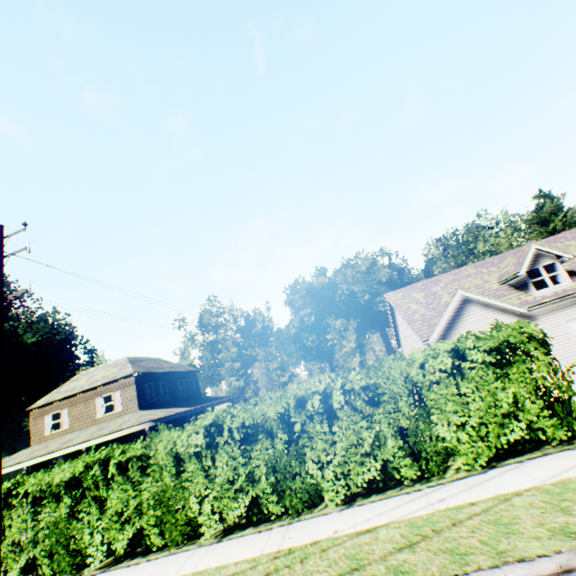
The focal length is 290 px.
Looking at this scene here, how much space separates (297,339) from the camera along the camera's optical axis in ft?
187

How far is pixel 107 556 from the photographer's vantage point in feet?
31.0

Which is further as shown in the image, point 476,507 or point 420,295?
point 420,295

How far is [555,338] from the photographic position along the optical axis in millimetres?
16109

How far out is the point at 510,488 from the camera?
238 inches

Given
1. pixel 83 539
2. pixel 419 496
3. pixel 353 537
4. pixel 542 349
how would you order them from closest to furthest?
pixel 353 537, pixel 419 496, pixel 542 349, pixel 83 539

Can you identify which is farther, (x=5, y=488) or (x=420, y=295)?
(x=420, y=295)

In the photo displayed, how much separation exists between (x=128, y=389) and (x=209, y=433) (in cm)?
1821

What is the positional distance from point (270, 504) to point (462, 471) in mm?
5364

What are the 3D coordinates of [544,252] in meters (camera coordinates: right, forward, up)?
(15.57, 17.52, 2.16)

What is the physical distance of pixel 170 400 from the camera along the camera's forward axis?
2691cm

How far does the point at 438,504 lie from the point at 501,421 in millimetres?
2738

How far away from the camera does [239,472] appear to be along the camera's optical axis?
8359 mm

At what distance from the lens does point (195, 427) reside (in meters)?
9.02

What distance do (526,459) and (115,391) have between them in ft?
86.2

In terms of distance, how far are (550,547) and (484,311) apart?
15.3m

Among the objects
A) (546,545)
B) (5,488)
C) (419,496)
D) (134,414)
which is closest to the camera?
(546,545)

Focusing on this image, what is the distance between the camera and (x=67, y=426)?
23688 millimetres

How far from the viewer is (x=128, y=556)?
903 cm

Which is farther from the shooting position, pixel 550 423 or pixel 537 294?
pixel 537 294

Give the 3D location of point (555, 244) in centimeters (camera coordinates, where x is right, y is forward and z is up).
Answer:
(1957, 2105, 319)

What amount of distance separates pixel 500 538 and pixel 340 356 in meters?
25.5

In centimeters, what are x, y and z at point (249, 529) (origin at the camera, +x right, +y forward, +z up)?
(-109, 822, -690)
